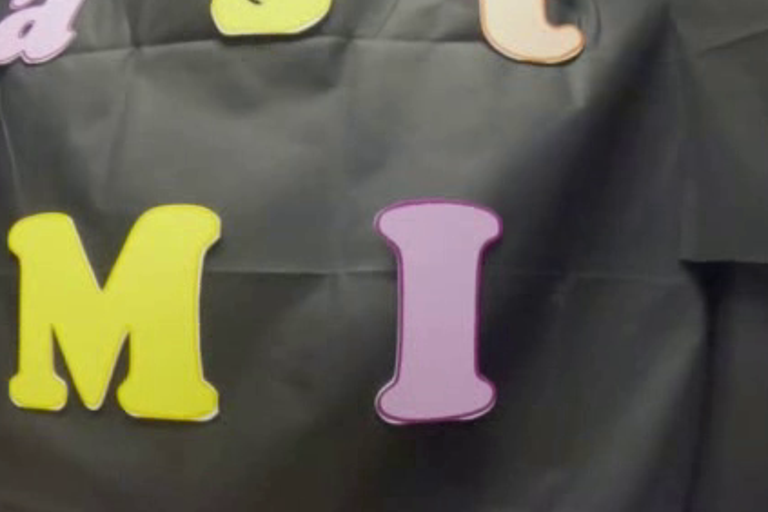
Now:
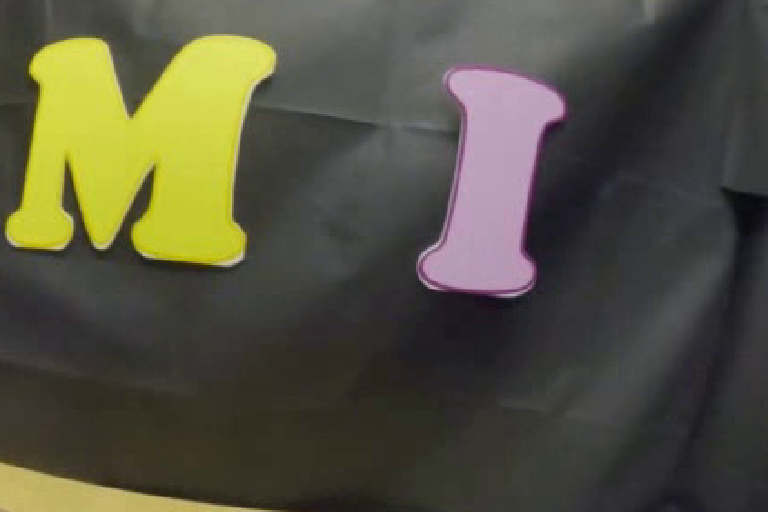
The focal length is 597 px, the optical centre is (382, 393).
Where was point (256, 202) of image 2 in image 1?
[222, 360]
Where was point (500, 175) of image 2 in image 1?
[443, 305]
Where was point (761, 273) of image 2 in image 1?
[733, 340]
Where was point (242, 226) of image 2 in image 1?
[212, 383]
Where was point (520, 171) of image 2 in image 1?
[463, 298]
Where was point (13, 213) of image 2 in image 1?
[13, 376]
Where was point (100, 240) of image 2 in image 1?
[92, 402]
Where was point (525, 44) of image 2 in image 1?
[455, 162]
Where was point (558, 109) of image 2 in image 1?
[493, 228]
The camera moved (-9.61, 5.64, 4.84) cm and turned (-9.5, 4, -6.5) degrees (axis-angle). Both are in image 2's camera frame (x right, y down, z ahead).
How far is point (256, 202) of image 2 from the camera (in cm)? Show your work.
Same point in image 1: (222, 360)
Lens distortion: too large to triangulate
Estimated depth: about 69.5 cm
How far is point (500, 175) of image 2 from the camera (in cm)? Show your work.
Same point in image 1: (443, 305)
Lens distortion: too large to triangulate
Estimated depth: about 70.3 cm
